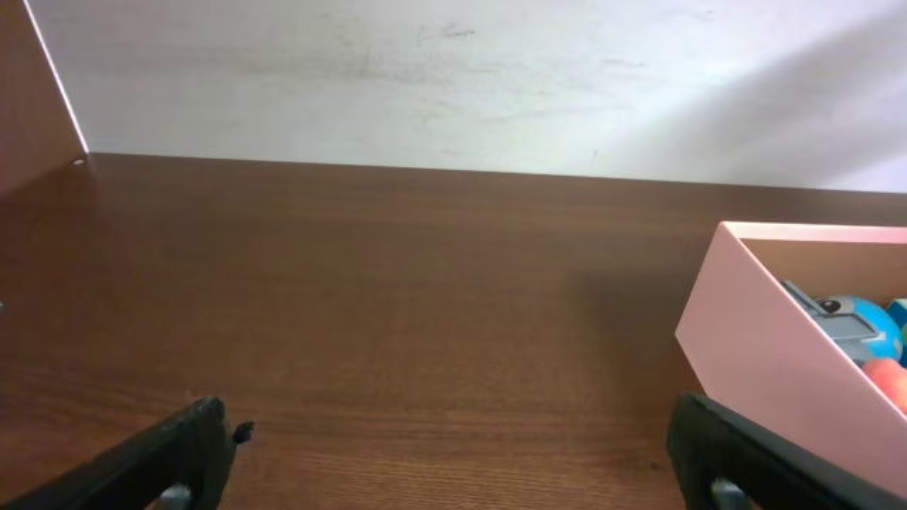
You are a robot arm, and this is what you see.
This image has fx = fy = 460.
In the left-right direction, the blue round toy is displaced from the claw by 273 mm to the right.
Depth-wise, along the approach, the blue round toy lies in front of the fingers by 165 mm.
